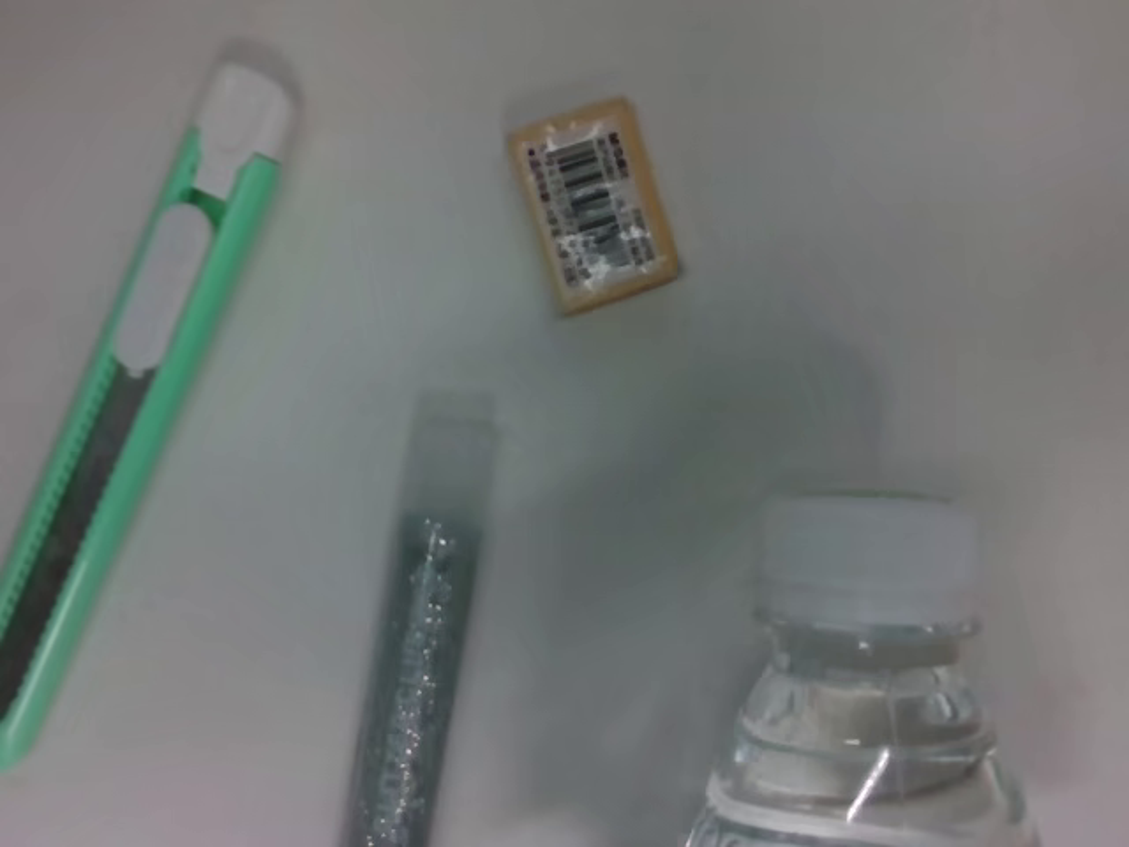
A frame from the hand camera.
Tell me the width of the cap at <852, 560> in the real world. Give it in inches.
0.9 inches
What's the biggest dimension of the cap at <852, 560>, in inches?
1.5 inches
